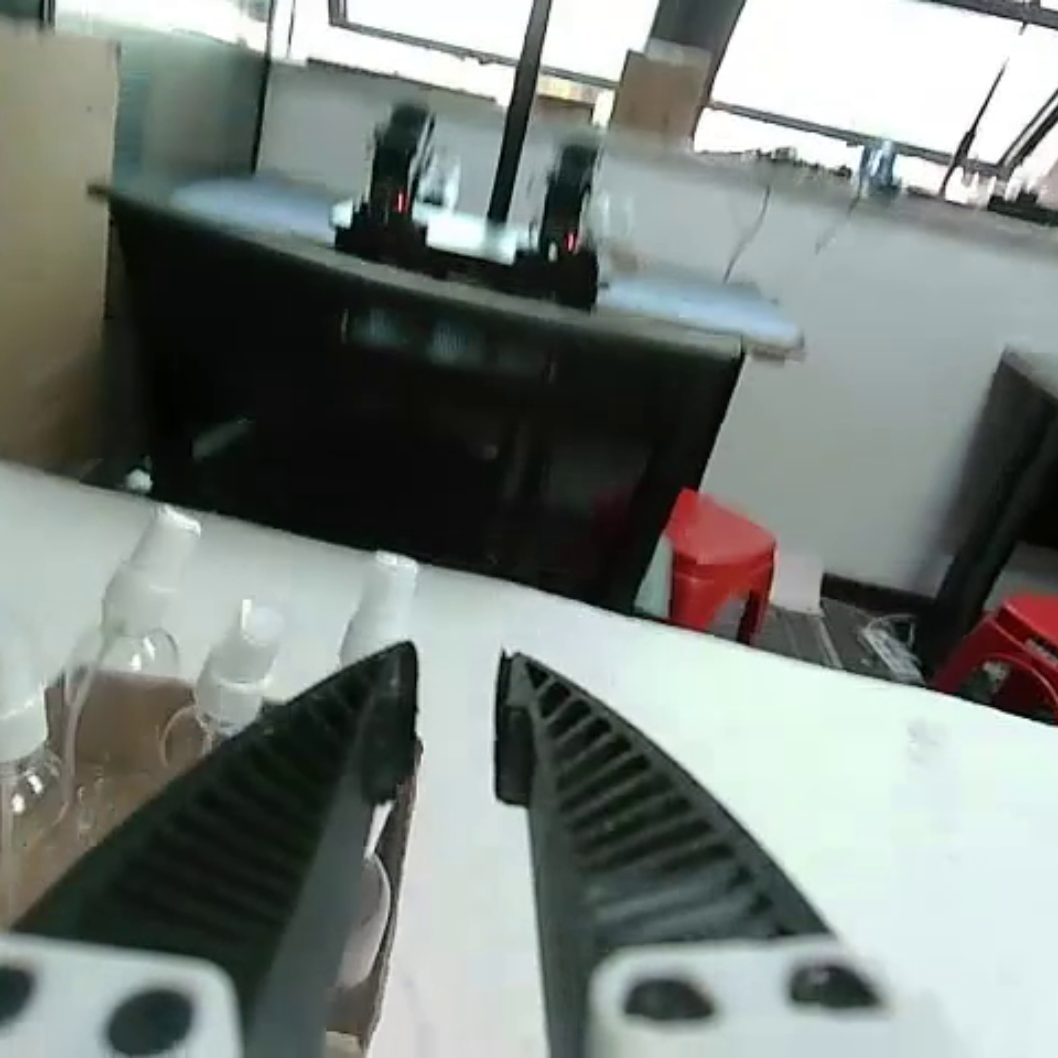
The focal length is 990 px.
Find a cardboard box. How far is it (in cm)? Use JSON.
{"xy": [666, 87], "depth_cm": 187.6}
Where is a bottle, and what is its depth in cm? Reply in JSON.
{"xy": [230, 693], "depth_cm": 31.8}
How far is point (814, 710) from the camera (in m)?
0.613
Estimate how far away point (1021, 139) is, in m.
1.970
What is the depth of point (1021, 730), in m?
0.644
